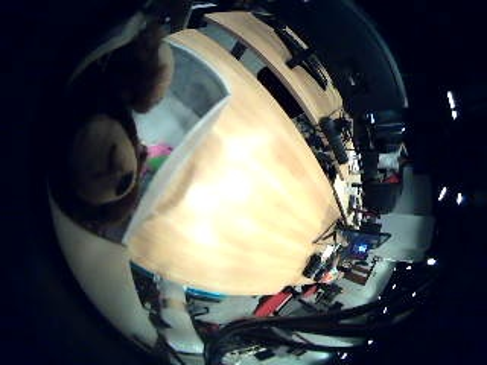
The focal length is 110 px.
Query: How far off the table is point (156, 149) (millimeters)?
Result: 58
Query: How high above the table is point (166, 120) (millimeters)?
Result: 0
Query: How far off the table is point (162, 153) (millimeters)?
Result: 58
